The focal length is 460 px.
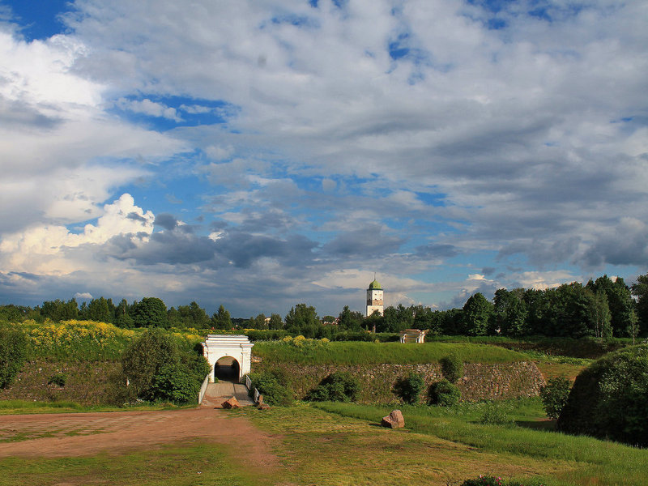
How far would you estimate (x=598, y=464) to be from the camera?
12.5 metres

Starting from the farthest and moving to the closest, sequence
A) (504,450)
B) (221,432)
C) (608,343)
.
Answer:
1. (608,343)
2. (221,432)
3. (504,450)

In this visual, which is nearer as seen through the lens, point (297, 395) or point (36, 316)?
point (297, 395)

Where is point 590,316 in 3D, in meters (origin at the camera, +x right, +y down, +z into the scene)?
(33.87, 9.33, 58.84)

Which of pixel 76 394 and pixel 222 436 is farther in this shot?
pixel 76 394

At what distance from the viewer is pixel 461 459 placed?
1341cm

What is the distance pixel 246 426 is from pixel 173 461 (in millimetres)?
6370

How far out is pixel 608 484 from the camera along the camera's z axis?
10.2 meters

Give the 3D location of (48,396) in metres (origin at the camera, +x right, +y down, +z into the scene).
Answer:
(-17.30, 9.63, 29.00)

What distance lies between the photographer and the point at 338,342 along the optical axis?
3769 cm

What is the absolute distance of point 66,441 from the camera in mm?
15742

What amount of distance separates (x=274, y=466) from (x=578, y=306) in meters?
59.2

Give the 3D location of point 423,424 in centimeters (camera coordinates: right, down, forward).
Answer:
(413, 754, 1925)

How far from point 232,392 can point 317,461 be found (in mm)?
15871

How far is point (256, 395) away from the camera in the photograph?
25.6 metres

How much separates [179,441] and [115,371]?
56.9 ft

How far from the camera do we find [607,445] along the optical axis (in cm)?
1491

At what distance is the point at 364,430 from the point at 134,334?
2204 centimetres

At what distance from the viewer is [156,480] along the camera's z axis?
11.0m

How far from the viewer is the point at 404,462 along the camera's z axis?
1299 cm

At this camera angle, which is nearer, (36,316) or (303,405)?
(303,405)

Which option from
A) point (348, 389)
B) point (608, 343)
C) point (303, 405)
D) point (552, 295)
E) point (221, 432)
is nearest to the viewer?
point (221, 432)

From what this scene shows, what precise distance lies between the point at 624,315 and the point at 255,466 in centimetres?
6353
